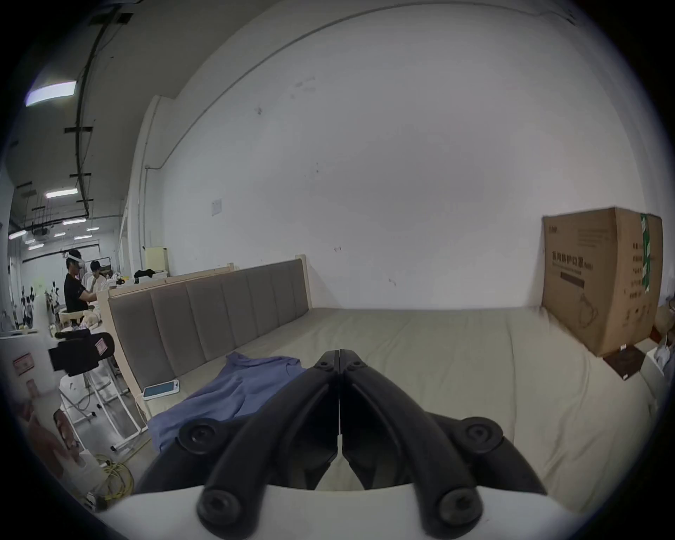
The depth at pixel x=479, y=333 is 67.0 centimetres.
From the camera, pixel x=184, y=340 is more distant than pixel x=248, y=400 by 14.6 centimetres.
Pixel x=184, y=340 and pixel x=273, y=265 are 62.8 centimetres apart.
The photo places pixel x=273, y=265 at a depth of 109.8 centimetres.
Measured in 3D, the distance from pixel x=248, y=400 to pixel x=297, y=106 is 186.9 centimetres.
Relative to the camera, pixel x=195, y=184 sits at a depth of 203.9 centimetres.
